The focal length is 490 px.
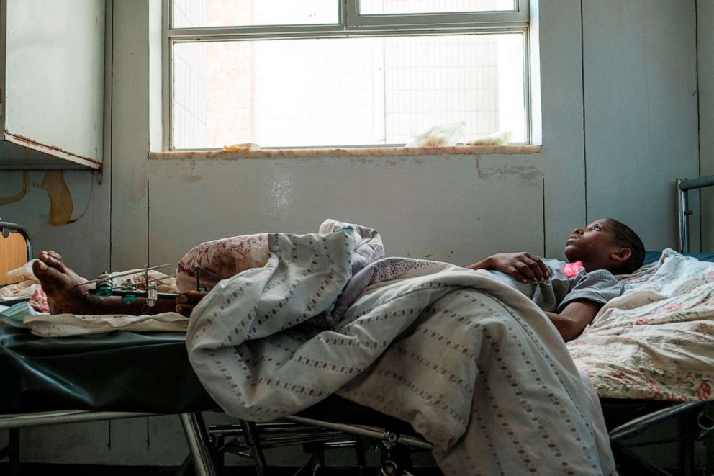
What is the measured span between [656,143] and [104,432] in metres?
2.35

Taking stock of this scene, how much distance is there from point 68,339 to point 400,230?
4.10 ft

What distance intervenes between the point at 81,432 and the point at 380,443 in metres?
1.51

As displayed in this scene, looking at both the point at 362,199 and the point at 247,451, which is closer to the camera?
the point at 247,451

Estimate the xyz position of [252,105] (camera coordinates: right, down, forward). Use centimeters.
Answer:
(-45, -58, 214)

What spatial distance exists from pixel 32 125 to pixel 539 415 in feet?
5.31

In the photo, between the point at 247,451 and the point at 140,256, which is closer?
the point at 247,451

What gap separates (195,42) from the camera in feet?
6.95

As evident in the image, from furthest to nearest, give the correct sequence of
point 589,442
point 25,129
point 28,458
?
point 28,458
point 25,129
point 589,442

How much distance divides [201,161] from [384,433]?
1.45m

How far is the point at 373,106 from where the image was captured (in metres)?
2.11

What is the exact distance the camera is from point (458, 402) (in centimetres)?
69

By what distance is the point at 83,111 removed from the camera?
5.86 ft

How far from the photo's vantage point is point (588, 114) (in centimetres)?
188

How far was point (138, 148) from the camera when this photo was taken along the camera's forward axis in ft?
6.26

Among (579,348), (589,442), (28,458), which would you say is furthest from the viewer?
(28,458)

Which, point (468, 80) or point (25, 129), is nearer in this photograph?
point (25, 129)

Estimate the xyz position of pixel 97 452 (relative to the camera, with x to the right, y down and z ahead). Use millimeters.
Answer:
(-964, 797, 1822)

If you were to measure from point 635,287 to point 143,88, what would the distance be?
1.87 metres

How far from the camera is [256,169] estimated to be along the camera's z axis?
1887 mm

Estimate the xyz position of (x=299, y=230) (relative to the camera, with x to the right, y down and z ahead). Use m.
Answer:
(-0.22, -0.03, 1.87)

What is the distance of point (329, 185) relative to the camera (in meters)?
1.88

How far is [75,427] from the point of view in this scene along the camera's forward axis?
71.3 inches
